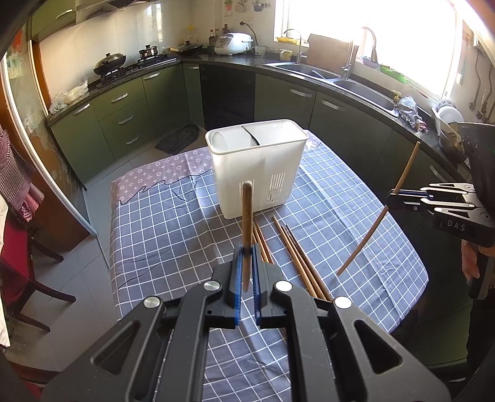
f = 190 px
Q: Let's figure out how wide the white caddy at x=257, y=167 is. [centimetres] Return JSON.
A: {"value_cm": 13.5}
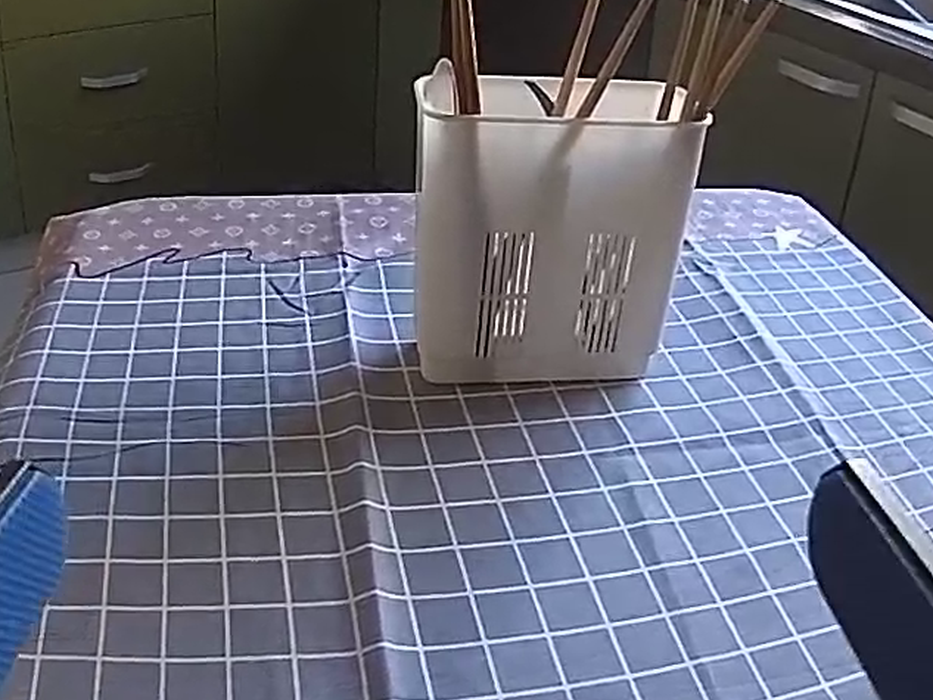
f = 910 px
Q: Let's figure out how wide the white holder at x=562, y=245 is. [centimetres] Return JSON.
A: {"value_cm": 13.7}
